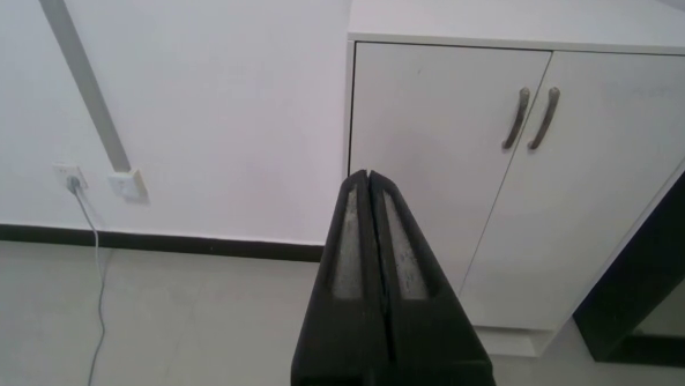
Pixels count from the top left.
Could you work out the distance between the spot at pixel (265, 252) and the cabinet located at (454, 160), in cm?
65.1
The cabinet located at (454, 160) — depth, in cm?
51.0
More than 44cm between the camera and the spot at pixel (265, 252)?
Yes.
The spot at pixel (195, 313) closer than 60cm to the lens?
No.
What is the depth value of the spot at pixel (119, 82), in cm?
72.6
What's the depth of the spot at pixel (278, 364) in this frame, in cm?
81.7
